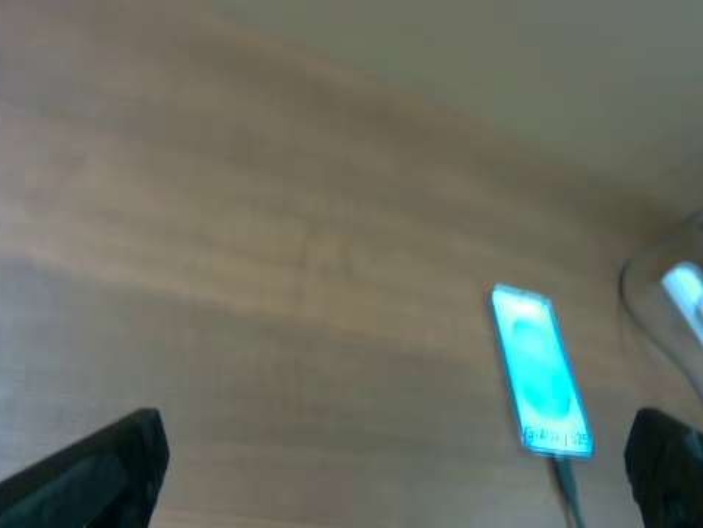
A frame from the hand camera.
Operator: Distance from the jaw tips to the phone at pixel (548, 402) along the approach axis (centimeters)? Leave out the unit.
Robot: 22.2
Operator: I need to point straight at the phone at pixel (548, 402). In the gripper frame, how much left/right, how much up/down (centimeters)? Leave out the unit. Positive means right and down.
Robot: 11.8, 19.3
